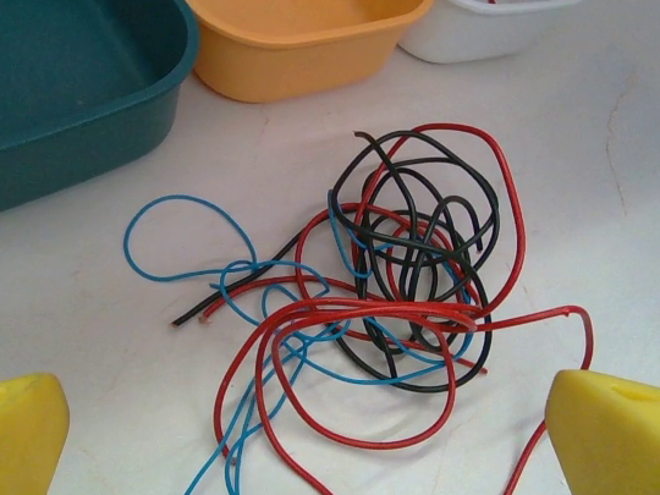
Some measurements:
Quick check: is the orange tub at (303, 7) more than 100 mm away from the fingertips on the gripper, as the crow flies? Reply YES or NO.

YES.

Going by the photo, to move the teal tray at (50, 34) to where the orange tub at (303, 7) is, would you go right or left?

Right.

